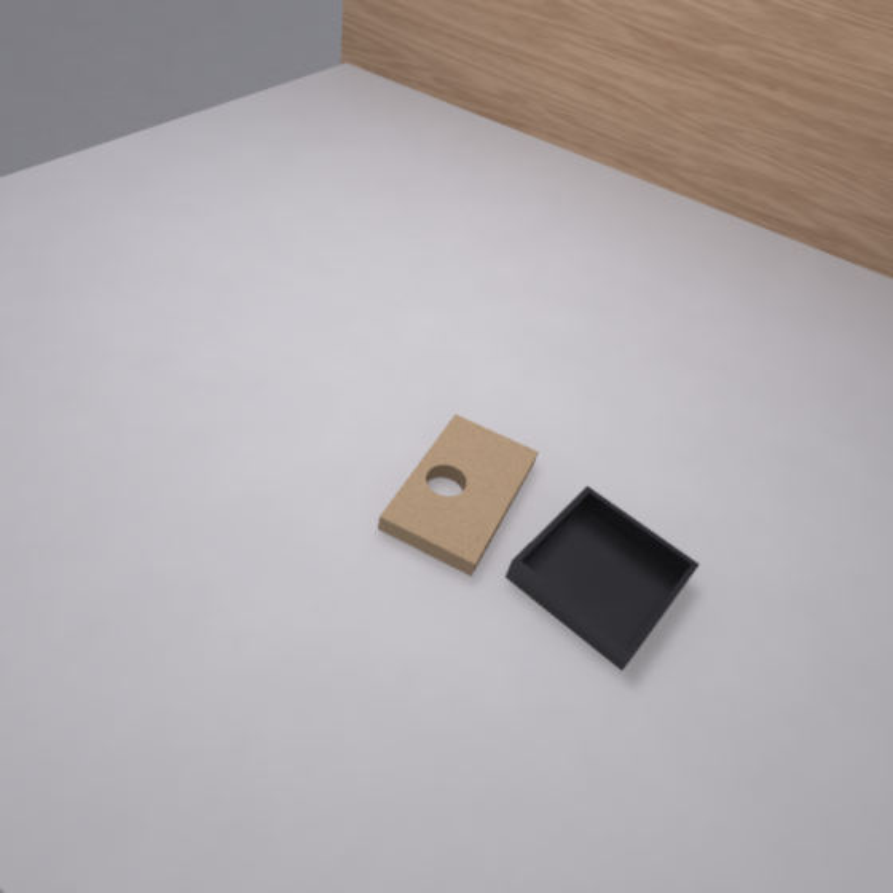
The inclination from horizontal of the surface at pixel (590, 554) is 0°.
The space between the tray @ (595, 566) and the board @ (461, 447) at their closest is 2.1 cm.
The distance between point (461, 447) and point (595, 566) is 14.1 cm.
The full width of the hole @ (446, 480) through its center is 3.2 cm.
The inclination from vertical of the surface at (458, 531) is 90°.
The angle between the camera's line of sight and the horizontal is 46°.
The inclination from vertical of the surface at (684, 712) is 90°.
